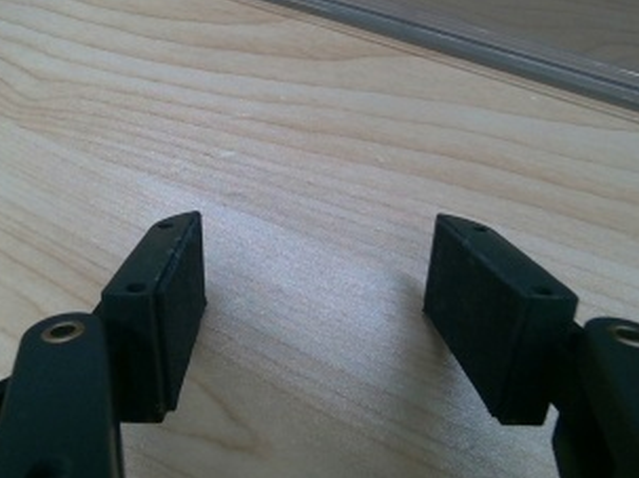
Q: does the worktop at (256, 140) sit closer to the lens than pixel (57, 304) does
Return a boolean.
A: False
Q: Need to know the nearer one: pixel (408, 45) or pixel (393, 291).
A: Pixel (393, 291).
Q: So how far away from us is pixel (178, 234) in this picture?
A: 8.3 cm.
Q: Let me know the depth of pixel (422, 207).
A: 12.6 cm.
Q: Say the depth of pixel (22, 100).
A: 13.3 cm.
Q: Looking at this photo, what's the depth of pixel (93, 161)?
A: 12.5 cm.
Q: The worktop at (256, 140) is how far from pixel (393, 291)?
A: 5.8 cm.
